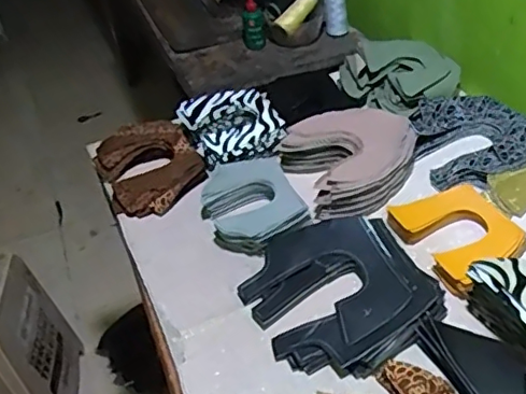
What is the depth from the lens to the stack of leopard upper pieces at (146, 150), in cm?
91.0
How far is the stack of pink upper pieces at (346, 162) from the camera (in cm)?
88.5
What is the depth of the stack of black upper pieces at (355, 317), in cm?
70.6
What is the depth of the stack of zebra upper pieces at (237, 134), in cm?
95.1
